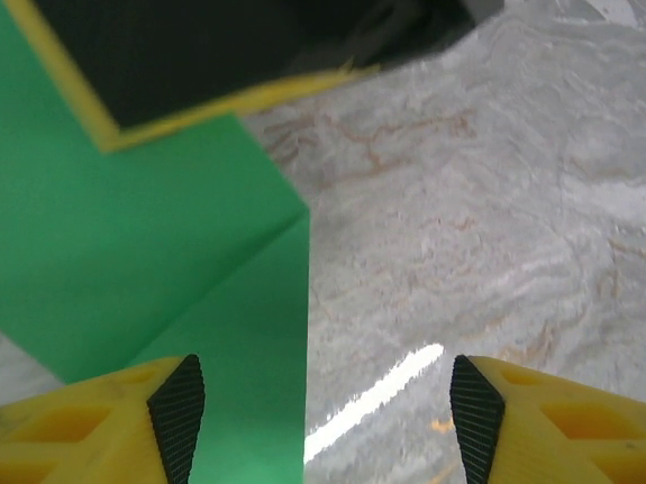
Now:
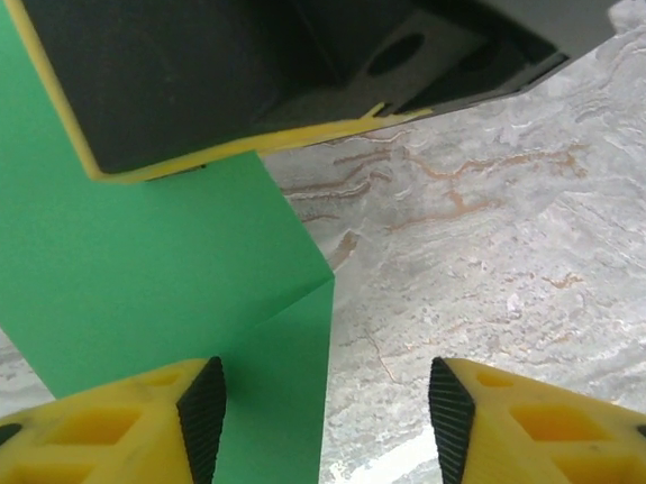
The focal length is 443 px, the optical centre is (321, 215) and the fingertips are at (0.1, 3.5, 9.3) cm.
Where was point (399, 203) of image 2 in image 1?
[325, 165]
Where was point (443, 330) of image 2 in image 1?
[370, 273]
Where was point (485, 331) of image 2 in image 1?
[405, 271]
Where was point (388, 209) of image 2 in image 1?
[316, 170]
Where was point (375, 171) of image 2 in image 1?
[302, 136]
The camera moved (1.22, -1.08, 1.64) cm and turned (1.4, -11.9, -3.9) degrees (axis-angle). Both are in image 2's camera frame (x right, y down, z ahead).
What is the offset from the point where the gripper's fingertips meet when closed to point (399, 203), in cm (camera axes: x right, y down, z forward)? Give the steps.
Match in image 1: (325, 165)
Lens distortion: small
Without the rotation = (325, 165) rotated by (-1.4, 11.9, 3.9) degrees = (421, 178)
Shift in y = 178 − 203 = -25 px
Pixels from centre = 178 − 215 = -37 px
Depth = (focal length × move down − pixels from centre × move ahead) ÷ shift = (443 × (-1.08) − (-37) × 1.64) ÷ (-25) = (-478.44 − (-60.68)) ÷ (-25) = -417.76 ÷ (-25) = 16.7 cm
Right of the camera = (x − centre x) × depth ÷ focal length = (399 − 321) × 16.7 ÷ 443 = 2.9 cm
Down from the camera = (y − centre y) × depth ÷ focal length = (203 − 215) × 16.7 ÷ 443 = -0.5 cm
From the fingertips = (right, down, depth) − fingertips = (2.9, -0.5, 16.7) − (0.1, 3.5, 9.3) = (2.8, -4.0, 7.4) cm
Would the fingertips close on that exact spot? no
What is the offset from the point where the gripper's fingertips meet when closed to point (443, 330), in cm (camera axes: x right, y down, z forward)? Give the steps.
Match in image 1: (370, 273)
Lens distortion: small
Without the rotation = (370, 273) rotated by (-1.4, 11.9, 3.9) degrees = (462, 294)
Shift in y = 294 − 330 = -36 px
Pixels from centre = 294 − 215 = 79 px
Depth = (focal length × move down − pixels from centre × move ahead) ÷ shift = (443 × (-1.08) − 79 × 1.64) ÷ (-36) = (-478.44 − 129.56) ÷ (-36) = -608 ÷ (-36) = 16.9 cm
Right of the camera = (x − centre x) × depth ÷ focal length = (443 − 321) × 16.9 ÷ 443 = 4.7 cm
Down from the camera = (y − centre y) × depth ÷ focal length = (330 − 215) × 16.9 ÷ 443 = 4.4 cm
From the fingertips = (right, down, depth) − fingertips = (4.7, 4.4, 16.9) − (0.1, 3.5, 9.3) = (4.6, 0.9, 7.6) cm
Would the fingertips close on that exact spot? no
